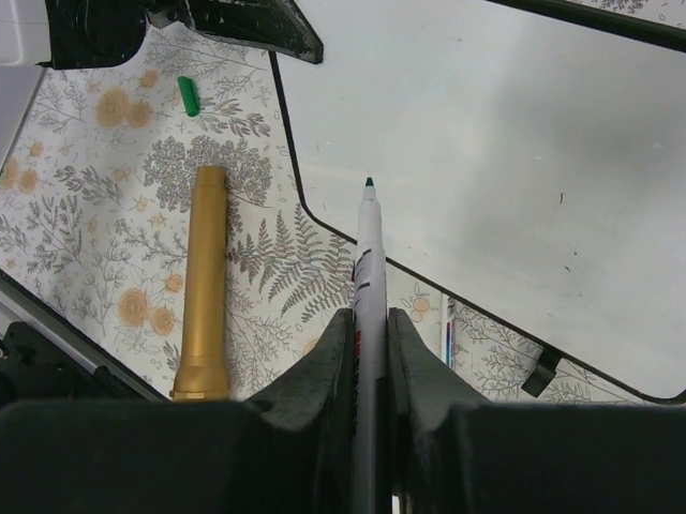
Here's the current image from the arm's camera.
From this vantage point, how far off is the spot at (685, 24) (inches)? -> The camera is 12.4 in from the spot at (685, 24).
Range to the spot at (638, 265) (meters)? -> The depth is 0.219 m.
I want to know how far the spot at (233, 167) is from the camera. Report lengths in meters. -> It's about 0.452 m away.
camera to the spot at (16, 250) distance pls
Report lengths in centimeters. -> That's 55.8 cm.
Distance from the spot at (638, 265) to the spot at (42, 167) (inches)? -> The distance is about 23.8 in.
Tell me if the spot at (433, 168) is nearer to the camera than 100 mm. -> no
